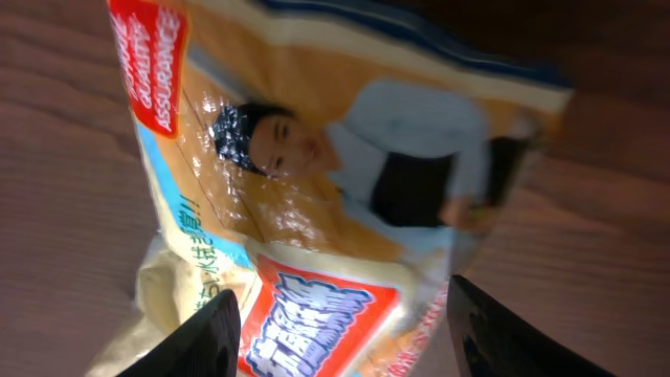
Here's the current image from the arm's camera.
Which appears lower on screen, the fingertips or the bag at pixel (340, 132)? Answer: the fingertips
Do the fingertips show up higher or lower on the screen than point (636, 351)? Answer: higher
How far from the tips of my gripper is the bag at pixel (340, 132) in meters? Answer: 0.050
